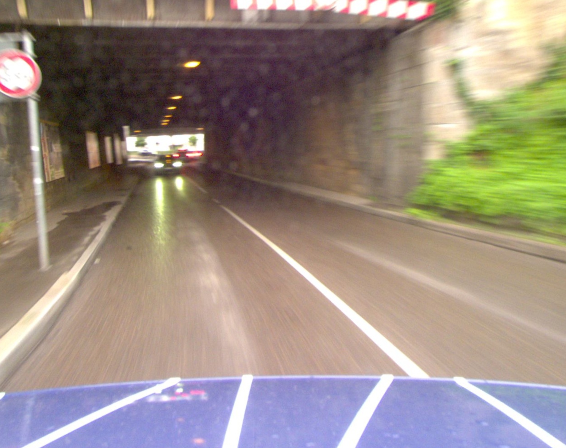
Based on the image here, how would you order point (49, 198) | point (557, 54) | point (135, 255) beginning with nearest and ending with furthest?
point (135, 255)
point (557, 54)
point (49, 198)

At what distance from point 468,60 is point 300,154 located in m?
8.27

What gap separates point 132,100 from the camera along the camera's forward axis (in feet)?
65.4

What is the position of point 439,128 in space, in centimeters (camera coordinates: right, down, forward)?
(324, -203, 885)

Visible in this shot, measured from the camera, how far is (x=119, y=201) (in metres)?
14.1

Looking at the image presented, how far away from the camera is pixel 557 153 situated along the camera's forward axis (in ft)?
24.4

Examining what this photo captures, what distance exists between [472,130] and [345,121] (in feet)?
13.5

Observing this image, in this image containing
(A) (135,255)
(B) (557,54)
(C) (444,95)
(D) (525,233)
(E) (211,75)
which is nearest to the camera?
(D) (525,233)

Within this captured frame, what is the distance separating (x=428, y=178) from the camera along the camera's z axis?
896 centimetres

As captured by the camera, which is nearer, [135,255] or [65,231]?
[135,255]

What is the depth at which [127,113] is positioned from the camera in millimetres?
28064

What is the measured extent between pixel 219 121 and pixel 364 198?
27.1m

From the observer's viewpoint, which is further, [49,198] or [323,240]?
[49,198]

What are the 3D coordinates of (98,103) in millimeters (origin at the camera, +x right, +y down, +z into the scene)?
(-9970, -6443, 20821)

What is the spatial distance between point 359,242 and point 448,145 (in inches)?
128

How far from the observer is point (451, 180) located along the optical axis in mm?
8345

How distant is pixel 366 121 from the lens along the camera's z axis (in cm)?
1123

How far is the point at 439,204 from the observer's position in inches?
329

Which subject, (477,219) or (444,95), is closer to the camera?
(477,219)

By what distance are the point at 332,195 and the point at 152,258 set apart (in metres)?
7.40

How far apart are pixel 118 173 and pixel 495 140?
1101 inches

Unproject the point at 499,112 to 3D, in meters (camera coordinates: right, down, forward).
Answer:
(4.65, -2.45, 9.19)

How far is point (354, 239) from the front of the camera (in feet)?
26.1
